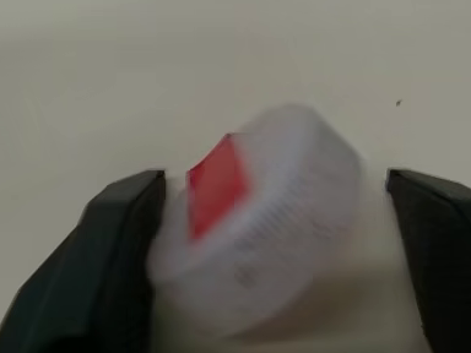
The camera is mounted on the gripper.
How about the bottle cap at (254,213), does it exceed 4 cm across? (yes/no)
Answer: No.
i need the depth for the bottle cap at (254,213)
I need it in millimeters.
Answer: Roughly 71 mm from the viewpoint.
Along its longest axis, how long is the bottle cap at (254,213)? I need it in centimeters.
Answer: It's about 4.2 cm long.
